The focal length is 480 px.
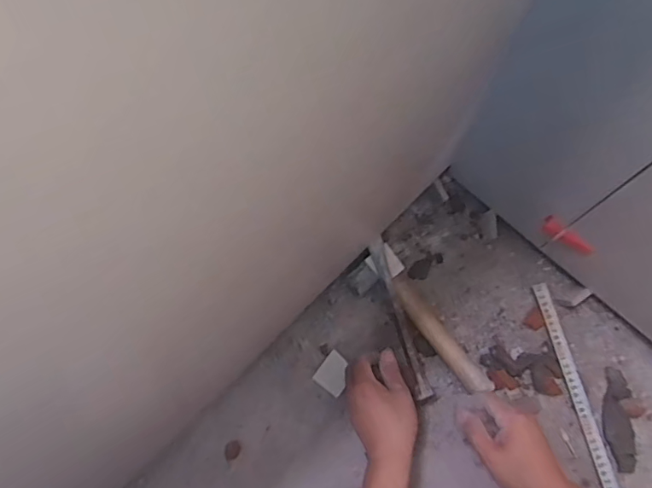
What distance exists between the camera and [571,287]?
0.715 metres

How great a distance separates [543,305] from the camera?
707mm

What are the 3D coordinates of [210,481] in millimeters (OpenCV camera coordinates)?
(-154, 316, 639)

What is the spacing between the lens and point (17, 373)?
64.4 centimetres

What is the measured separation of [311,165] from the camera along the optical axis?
0.659 metres

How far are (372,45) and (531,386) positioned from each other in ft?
1.617

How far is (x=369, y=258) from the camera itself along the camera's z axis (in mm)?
684

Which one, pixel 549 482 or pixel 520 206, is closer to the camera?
pixel 549 482

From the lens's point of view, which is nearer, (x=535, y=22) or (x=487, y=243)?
(x=535, y=22)

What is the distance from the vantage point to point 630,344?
69.1 cm

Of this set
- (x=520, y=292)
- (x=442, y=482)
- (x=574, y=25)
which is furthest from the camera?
(x=520, y=292)

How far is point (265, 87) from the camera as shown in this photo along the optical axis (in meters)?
0.607

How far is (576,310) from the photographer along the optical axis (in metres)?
0.727

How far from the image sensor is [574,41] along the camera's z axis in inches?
19.81

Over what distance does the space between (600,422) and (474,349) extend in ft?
0.609

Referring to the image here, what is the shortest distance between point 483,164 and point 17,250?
0.673 metres

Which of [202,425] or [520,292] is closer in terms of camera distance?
[202,425]

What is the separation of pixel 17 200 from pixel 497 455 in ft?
2.286

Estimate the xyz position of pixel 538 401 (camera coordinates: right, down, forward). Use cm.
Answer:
(29.1, 21.6, 66.4)

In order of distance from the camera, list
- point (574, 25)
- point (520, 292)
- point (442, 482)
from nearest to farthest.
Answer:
point (574, 25) → point (442, 482) → point (520, 292)

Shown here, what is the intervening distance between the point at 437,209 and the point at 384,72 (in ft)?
0.859

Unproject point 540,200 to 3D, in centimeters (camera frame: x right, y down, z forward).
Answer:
(29.1, -5.8, 65.6)

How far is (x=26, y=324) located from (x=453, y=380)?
0.603m
